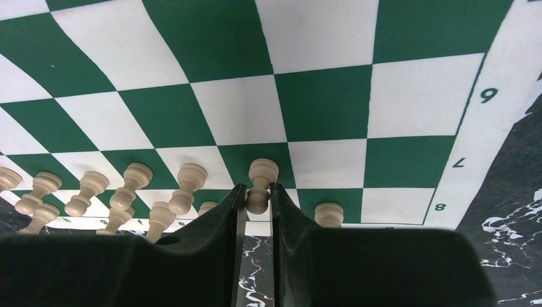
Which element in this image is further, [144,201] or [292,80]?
[144,201]

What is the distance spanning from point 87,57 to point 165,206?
4.21 inches

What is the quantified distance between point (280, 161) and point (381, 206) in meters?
0.07

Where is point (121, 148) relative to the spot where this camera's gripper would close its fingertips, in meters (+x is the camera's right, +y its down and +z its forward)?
(-0.076, -0.022, 0.005)

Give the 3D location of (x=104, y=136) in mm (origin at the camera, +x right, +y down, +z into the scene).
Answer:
(-90, -11, 148)

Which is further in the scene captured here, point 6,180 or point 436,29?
point 6,180

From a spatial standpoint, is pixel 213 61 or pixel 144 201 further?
pixel 144 201

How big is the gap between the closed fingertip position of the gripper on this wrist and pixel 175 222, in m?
0.10

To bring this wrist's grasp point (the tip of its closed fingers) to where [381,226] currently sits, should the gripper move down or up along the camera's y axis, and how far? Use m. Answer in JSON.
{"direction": "down", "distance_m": 0.029}

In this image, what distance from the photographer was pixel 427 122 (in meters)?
0.11

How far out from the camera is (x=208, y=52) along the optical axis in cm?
10.4

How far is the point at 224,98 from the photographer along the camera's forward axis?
119mm

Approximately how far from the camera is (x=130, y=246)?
0.04 meters

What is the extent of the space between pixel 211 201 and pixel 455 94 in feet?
0.47

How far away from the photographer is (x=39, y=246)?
0.03 meters

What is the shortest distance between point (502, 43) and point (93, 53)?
147 mm

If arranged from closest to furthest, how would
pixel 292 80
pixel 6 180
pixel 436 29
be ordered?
pixel 436 29
pixel 292 80
pixel 6 180

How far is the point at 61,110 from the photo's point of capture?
138 millimetres

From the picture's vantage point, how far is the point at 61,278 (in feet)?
0.10

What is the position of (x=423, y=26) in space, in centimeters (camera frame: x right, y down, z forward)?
(4.8, -4.1, 8.7)

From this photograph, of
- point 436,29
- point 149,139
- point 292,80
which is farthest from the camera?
point 149,139

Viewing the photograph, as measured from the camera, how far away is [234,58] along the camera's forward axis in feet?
0.34

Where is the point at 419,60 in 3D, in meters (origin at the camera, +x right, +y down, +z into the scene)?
(0.051, -0.033, 0.095)

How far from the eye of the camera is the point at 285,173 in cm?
15.0

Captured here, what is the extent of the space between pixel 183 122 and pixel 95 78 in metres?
0.04

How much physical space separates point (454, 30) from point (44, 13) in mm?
143

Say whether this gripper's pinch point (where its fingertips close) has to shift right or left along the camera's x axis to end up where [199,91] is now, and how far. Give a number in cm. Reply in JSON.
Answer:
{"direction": "left", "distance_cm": 2.3}
